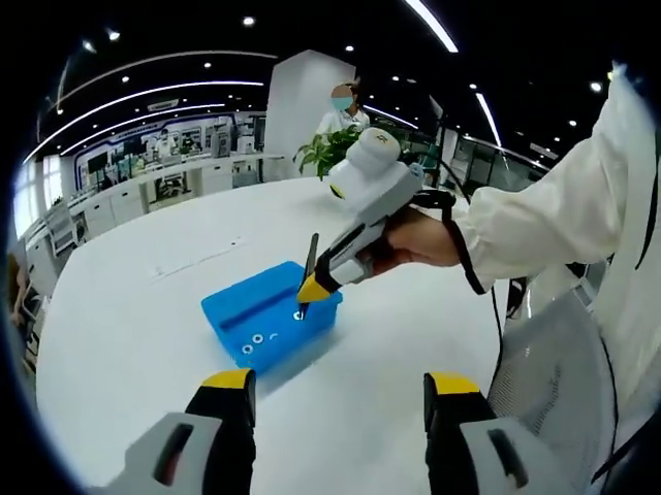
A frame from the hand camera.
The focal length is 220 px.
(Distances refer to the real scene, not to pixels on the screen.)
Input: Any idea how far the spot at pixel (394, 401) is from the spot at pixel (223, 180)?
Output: ~250 centimetres
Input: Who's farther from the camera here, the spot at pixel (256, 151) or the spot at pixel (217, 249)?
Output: The spot at pixel (256, 151)
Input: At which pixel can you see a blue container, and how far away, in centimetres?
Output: (239, 308), 30 centimetres
